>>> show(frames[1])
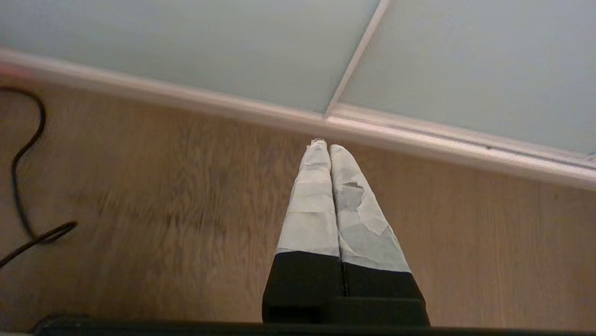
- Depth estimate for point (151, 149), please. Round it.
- 73cm
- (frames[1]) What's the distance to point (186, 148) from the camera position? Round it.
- 75cm
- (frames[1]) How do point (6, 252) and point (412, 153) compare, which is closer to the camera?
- Point (6, 252)
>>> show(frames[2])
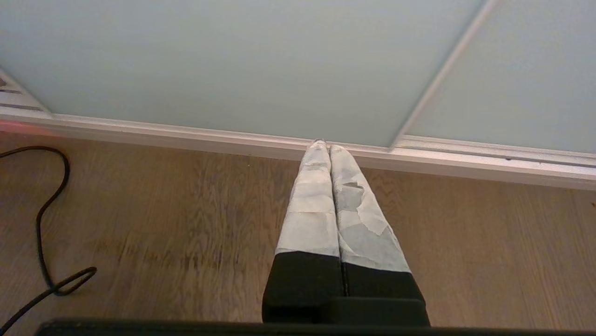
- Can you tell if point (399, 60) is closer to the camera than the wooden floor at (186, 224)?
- Yes
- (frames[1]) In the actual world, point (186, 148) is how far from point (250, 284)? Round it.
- 37cm
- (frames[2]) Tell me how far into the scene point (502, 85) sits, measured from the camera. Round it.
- 56cm
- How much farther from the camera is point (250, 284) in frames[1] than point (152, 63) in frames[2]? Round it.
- 13cm
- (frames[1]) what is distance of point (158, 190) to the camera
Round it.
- 71cm
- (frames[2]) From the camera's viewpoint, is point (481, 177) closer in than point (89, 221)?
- No
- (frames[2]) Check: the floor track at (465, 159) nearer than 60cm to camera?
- No
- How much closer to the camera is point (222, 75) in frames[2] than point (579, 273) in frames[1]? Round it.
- 28cm
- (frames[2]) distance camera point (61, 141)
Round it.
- 78cm
